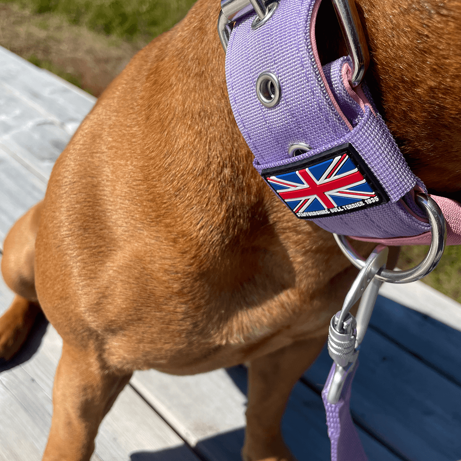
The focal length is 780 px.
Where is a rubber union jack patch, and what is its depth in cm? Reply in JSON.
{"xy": [327, 184], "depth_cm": 32.0}
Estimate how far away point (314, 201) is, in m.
0.331
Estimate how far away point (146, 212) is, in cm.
39.1
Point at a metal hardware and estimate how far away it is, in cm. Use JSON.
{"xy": [349, 325], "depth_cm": 35.9}
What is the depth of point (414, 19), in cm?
29.1
